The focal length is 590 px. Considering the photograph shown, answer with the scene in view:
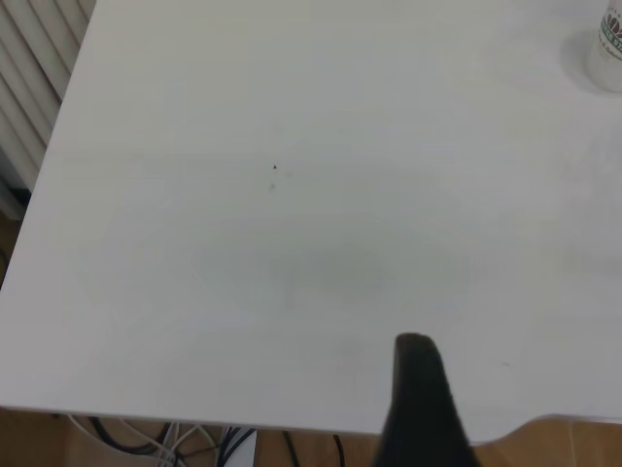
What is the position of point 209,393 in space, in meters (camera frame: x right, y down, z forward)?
(-0.088, 0.125, 0.486)

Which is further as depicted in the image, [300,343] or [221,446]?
[221,446]

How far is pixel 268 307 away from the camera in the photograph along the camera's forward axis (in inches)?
20.36

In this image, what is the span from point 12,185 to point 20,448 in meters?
0.86

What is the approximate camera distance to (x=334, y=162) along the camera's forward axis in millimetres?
582

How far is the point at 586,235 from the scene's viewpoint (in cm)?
53.8

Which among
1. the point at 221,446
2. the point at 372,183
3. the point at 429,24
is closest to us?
the point at 372,183

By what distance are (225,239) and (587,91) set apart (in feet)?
1.29

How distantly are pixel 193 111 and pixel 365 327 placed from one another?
0.29 metres

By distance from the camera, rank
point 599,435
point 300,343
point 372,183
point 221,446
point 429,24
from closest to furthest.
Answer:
point 300,343
point 372,183
point 429,24
point 599,435
point 221,446

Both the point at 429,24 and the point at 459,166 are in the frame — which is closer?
the point at 459,166

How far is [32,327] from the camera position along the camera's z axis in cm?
51.7

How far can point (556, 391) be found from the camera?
0.48m

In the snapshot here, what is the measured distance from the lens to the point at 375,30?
2.154ft

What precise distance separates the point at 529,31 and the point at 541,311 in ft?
1.05

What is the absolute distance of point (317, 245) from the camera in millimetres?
543

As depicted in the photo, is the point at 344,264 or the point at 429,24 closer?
the point at 344,264

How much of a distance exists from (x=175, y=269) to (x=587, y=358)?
35.7cm

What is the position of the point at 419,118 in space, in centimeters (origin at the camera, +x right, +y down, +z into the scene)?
(10.3, -12.4, 60.3)

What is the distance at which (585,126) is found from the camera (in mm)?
591

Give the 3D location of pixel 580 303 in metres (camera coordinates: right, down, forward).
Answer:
(0.223, 0.053, 0.510)

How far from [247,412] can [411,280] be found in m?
0.18

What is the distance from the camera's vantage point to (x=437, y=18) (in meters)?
0.66
